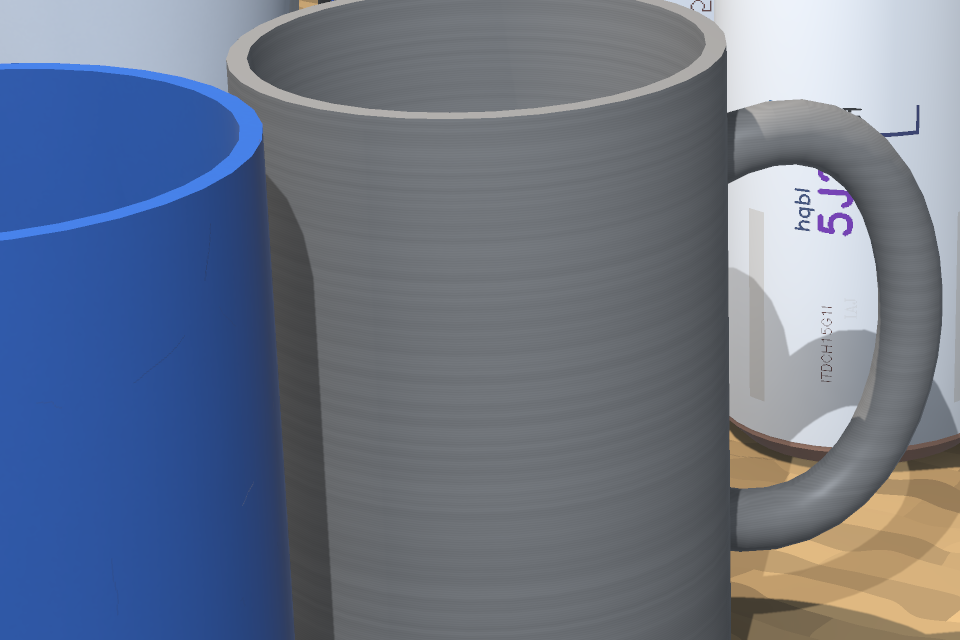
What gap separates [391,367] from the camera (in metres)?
0.430

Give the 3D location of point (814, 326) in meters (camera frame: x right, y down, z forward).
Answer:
(0.061, 0.001, 0.556)

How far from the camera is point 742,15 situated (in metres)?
0.546

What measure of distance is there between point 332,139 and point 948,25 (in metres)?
0.157

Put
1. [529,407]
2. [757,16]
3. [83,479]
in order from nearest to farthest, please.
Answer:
1. [83,479]
2. [529,407]
3. [757,16]

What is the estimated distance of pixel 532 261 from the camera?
42.2 cm

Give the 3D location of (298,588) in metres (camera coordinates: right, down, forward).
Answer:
(-0.027, 0.040, 0.455)

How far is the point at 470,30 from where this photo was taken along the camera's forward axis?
0.482 metres

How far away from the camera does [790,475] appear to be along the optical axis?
0.564m

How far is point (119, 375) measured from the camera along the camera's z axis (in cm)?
37.2

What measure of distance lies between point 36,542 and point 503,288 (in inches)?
3.22

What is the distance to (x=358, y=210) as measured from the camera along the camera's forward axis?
16.66 inches

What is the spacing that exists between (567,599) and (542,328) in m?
0.042

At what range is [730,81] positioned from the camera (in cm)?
55.4

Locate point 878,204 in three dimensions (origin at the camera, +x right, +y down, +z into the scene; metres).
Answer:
(0.061, -0.018, 0.468)

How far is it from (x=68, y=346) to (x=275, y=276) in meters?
0.075

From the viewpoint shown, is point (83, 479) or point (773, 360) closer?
point (83, 479)

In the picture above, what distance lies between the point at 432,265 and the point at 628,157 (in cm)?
3.1

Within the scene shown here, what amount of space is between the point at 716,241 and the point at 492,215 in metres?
0.042

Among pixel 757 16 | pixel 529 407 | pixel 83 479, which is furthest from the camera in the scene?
pixel 757 16

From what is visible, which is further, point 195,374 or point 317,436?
point 317,436

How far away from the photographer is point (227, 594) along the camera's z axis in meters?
0.394
